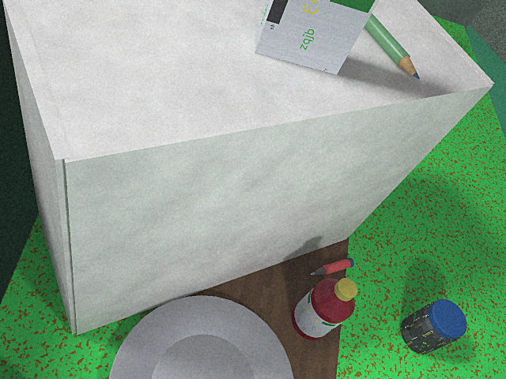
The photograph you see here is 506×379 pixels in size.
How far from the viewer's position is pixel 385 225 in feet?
3.012

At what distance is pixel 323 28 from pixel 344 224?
420 mm

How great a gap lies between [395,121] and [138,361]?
1.531ft

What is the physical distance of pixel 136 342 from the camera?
2.075ft

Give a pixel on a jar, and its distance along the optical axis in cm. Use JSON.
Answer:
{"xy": [433, 326], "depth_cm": 70.9}

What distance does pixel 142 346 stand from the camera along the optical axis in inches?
24.98

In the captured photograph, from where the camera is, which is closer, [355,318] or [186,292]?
[186,292]

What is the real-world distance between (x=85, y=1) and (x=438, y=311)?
2.157 ft

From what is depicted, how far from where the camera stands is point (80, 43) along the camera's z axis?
1.268ft

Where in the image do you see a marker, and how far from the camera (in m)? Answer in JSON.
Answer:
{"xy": [334, 267], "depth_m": 0.800}

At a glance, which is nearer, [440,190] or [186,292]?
[186,292]

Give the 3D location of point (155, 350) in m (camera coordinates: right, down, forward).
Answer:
(-0.140, 0.231, 0.641)

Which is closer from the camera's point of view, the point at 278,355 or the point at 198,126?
the point at 198,126

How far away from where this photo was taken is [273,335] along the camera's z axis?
2.276 ft

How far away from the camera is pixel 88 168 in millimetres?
332

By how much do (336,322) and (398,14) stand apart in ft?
1.436

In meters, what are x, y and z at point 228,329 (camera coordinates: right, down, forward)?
(-0.038, 0.216, 0.688)

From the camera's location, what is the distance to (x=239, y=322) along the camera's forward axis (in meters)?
0.695

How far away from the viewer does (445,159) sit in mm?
1099
